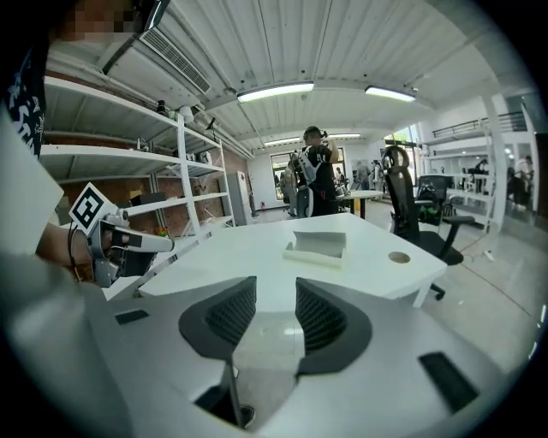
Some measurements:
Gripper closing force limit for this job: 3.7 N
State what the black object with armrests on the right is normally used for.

Sitting at a desk

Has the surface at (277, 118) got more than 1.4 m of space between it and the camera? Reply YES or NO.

YES

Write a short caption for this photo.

Gripper facing a workshop table

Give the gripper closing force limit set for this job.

The gripper closing force limit is 3.7 N.

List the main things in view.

There are gripper jaws, a white table with an open white box, shelves, office chairs, people and ceiling lights.

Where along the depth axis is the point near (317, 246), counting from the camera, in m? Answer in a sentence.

The camera sees the point near (317, 246) at a depth of 0.36 m.

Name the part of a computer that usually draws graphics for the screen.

The graphics processor (GPU)

